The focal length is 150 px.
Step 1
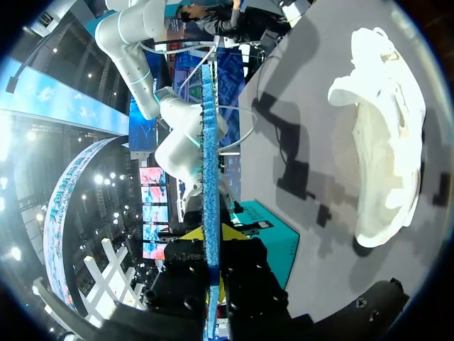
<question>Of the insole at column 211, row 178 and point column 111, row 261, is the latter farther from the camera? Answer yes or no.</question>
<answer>Yes</answer>
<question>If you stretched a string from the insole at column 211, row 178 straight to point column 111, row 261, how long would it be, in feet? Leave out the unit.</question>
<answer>21.0</answer>
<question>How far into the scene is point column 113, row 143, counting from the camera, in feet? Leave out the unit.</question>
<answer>15.2</answer>
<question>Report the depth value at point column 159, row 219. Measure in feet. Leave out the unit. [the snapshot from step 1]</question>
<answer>21.0</answer>
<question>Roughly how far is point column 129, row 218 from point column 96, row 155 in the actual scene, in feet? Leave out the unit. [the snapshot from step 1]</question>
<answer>11.1</answer>
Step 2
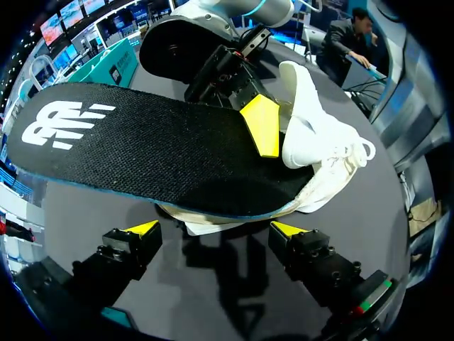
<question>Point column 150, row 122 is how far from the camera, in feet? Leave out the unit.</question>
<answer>0.2</answer>
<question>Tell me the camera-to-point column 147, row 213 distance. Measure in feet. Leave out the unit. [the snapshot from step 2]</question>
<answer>0.6</answer>
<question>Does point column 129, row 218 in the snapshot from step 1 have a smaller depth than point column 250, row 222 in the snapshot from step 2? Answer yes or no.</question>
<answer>No</answer>
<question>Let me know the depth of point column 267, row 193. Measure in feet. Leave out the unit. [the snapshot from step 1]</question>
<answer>1.9</answer>
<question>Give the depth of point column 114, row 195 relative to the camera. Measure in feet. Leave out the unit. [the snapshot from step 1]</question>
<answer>16.0</answer>
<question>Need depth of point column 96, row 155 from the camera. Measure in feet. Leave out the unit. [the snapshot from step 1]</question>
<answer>12.4</answer>
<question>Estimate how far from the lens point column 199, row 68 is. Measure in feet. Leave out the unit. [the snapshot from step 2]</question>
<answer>0.4</answer>
